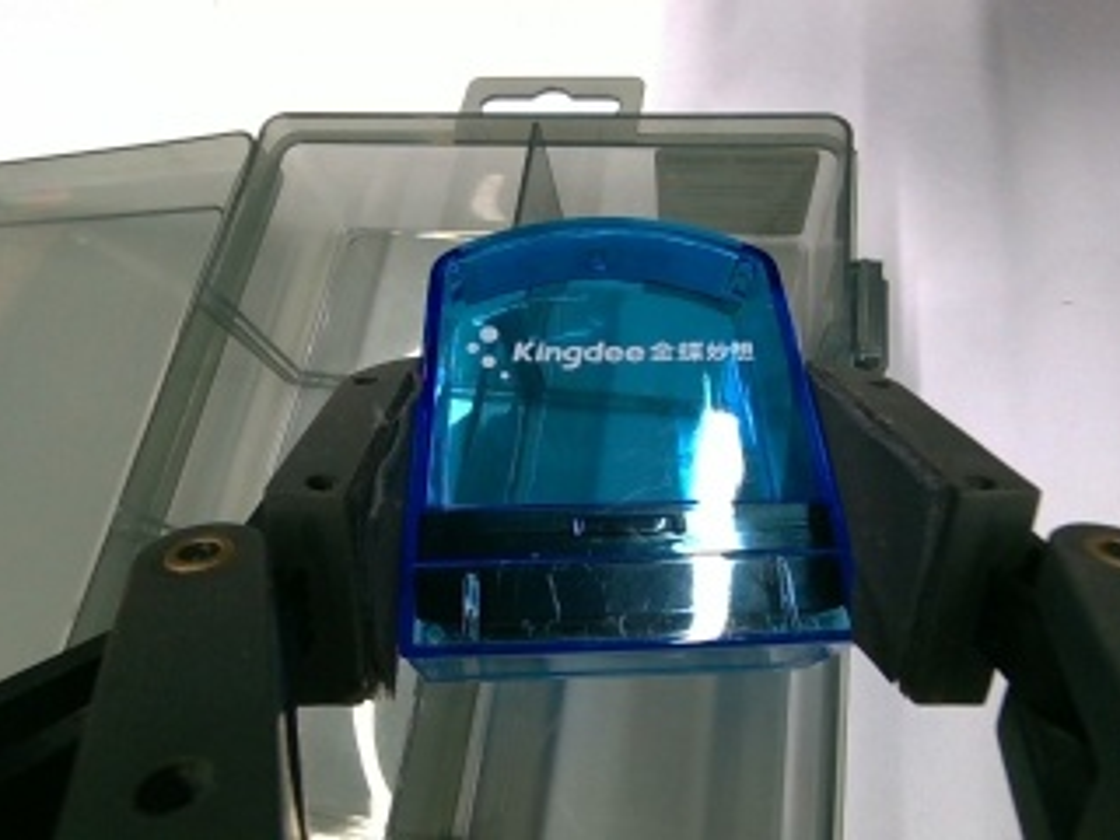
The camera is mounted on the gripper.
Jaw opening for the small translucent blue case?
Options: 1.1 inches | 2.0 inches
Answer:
2.0 inches
